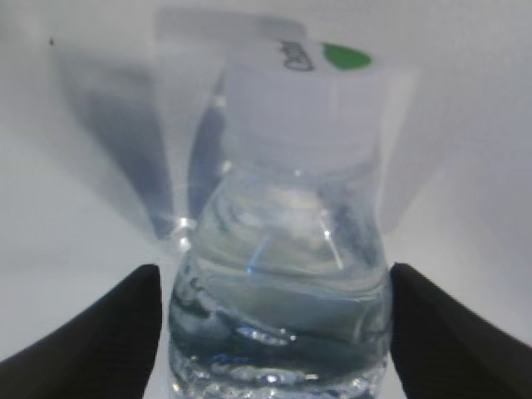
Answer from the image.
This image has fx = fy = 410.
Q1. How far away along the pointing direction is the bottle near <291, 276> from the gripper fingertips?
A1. 10 mm.

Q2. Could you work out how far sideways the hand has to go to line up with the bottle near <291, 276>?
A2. Right: 6 mm.

